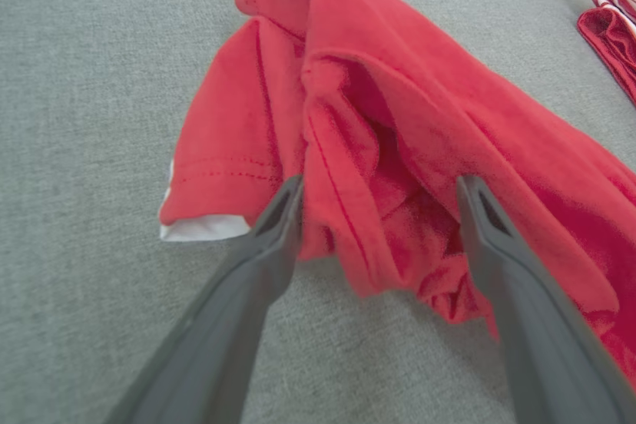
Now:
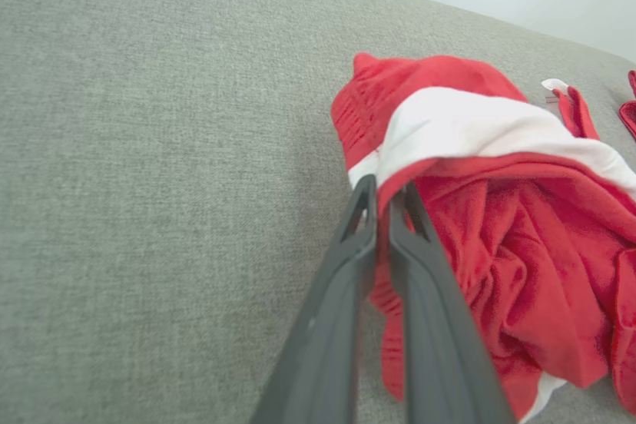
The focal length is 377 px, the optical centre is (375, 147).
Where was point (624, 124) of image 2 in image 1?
[584, 38]
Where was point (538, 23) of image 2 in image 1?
out of view
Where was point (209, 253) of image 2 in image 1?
[47, 339]
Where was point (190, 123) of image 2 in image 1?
[9, 171]
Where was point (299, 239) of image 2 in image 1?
[168, 290]
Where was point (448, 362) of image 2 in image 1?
on the gripper
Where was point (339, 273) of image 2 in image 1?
on the gripper
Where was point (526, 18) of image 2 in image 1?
out of view
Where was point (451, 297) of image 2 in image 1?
on the gripper
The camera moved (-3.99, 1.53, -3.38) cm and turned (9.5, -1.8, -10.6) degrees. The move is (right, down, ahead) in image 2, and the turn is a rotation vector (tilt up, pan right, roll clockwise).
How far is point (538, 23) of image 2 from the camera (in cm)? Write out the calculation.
In image 1: out of view, so can't triangulate
Depth by eye ~ 65.7 cm
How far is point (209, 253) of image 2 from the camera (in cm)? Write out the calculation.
In image 1: (47, 339)
Lens distortion: too large to triangulate
Depth by eye ~ 12.5 cm
